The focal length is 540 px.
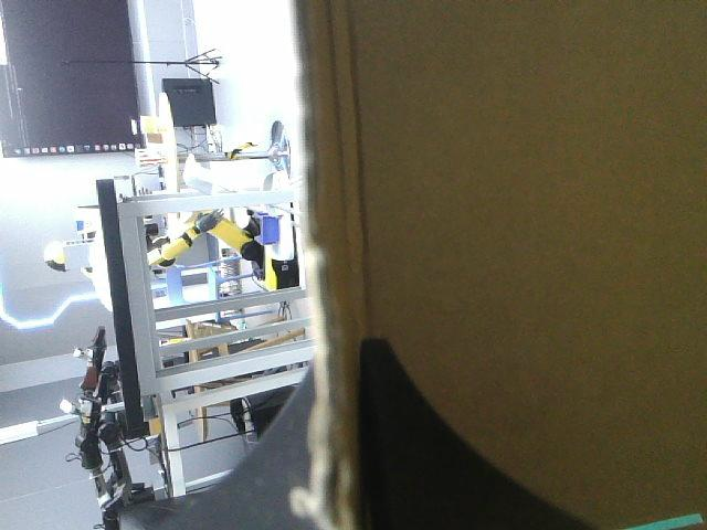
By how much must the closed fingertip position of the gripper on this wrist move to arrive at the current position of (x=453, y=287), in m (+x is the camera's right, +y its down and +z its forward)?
(0.033, -0.015, 0.060)

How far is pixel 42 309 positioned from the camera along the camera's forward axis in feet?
14.231

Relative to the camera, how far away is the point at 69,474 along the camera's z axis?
3.269 metres

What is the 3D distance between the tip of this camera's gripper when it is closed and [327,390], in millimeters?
27

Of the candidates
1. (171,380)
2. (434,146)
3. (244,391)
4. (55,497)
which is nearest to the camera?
(434,146)

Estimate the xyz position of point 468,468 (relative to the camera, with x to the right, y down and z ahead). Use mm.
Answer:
(15, 30, 70)

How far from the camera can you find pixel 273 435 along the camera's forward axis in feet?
0.264

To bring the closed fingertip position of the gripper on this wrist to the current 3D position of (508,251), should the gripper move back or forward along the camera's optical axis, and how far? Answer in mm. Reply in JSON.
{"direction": "forward", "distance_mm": 64}

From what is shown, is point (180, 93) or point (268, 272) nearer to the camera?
point (268, 272)

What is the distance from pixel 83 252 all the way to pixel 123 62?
1973mm

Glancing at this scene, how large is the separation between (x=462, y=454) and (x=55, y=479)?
3861 mm

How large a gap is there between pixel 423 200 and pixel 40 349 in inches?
194.72

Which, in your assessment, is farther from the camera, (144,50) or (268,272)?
(144,50)

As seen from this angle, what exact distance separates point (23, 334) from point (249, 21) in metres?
2.961

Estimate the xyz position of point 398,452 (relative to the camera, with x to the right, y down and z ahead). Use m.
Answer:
(0.007, 0.029, 0.075)

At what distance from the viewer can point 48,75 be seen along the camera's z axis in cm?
413.6

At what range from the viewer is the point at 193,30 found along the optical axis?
14.878 ft

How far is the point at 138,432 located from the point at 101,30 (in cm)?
367.0

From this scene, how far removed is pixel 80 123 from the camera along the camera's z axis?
424.9 cm

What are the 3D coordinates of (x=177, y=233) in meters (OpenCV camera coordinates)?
(-0.953, -0.024, 3.039)

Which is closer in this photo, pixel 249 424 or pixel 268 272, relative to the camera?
pixel 249 424

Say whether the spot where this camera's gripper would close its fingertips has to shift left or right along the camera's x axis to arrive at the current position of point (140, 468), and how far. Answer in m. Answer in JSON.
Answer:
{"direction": "left", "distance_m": 0.848}

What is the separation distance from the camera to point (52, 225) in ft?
14.038

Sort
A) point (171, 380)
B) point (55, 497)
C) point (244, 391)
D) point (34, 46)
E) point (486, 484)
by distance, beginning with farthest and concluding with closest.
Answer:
point (34, 46)
point (55, 497)
point (244, 391)
point (171, 380)
point (486, 484)

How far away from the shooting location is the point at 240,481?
6.9cm

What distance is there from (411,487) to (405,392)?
0.026 meters

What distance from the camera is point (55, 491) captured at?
10.400 feet
